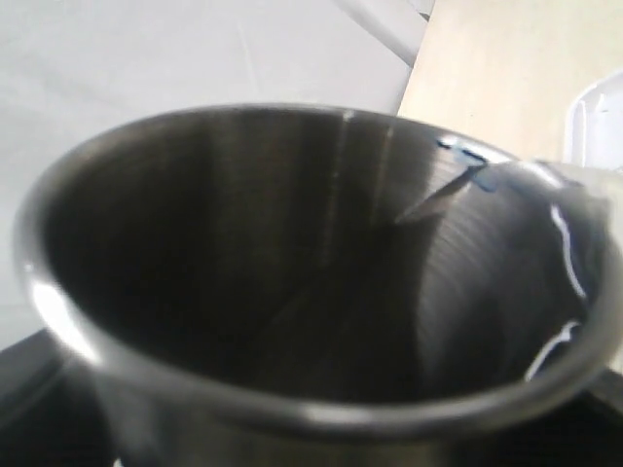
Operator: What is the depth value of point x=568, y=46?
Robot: Roughly 0.467 m
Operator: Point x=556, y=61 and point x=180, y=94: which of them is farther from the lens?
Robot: Point x=180, y=94
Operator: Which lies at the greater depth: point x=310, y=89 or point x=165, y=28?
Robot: Point x=310, y=89
